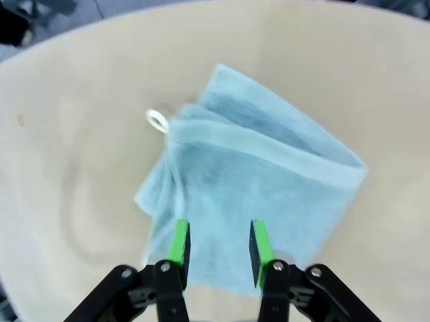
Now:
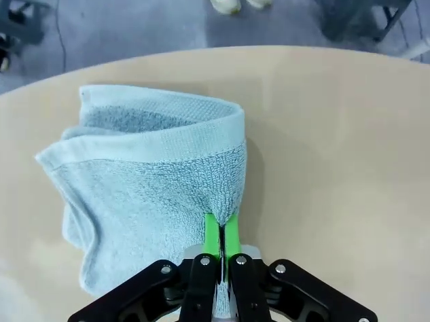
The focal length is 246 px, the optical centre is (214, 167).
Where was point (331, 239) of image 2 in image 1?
out of view
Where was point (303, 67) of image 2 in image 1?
out of view
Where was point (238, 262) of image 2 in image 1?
on the gripper
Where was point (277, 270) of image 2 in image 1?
on the gripper
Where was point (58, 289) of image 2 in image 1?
hidden
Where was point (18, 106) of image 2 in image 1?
[224, 13]
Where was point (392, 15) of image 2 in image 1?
out of view
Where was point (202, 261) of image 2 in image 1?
on the gripper
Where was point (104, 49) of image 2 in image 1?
hidden
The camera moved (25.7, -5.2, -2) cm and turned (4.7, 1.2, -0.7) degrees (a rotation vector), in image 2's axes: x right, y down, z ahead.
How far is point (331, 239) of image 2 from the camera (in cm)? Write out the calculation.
In image 1: out of view, so can't triangulate
Depth ≈ 19.4 cm
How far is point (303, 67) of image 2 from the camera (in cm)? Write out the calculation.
In image 1: out of view, so can't triangulate
Depth ≈ 18.0 cm
